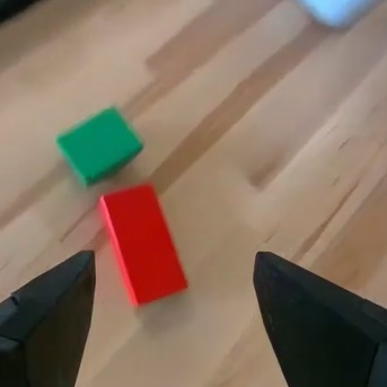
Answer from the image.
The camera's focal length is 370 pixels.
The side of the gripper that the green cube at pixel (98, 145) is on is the left.
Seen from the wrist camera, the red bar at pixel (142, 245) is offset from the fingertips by 13 millimetres to the left.
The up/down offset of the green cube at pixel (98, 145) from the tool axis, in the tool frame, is 20 millimetres up.
